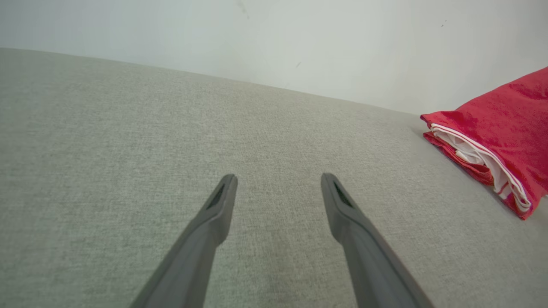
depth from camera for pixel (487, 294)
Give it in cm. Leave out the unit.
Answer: 14.3
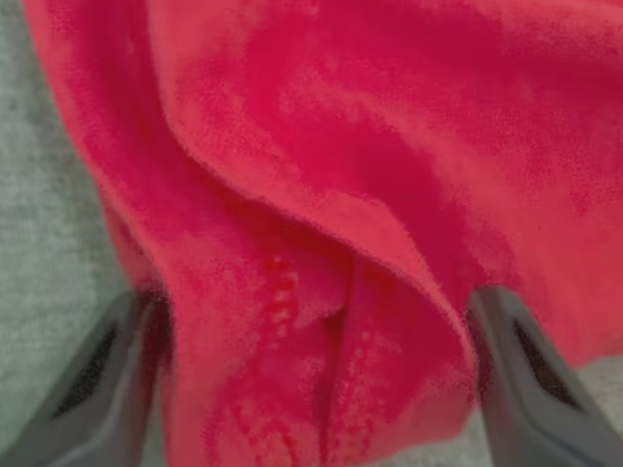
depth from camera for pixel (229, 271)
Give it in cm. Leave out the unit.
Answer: 9.7
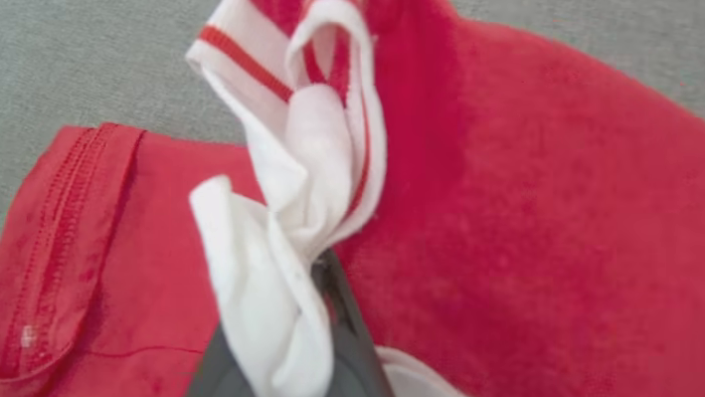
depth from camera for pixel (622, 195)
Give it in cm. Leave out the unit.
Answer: 15.8
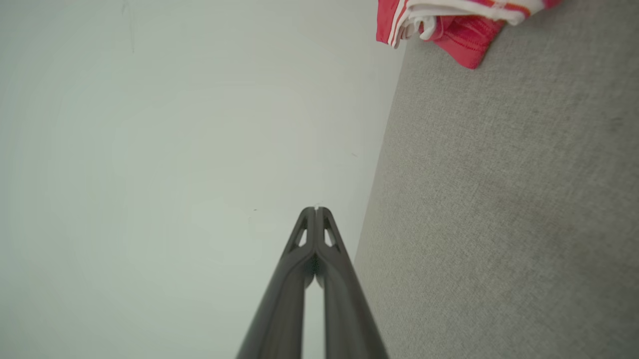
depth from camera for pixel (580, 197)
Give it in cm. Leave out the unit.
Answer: 10.8
